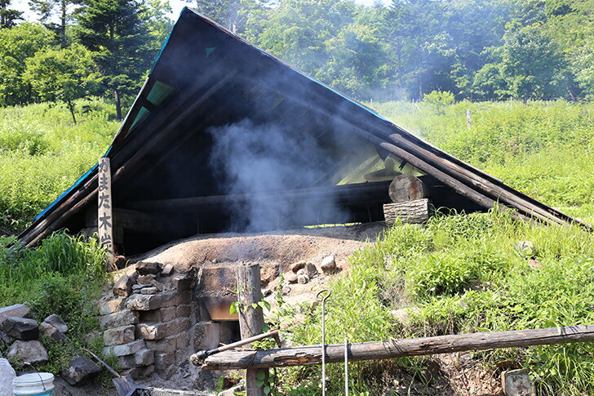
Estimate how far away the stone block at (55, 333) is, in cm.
525.8
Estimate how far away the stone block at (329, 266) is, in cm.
549.2
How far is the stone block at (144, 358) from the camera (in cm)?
548.4
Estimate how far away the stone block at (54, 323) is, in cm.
541.4
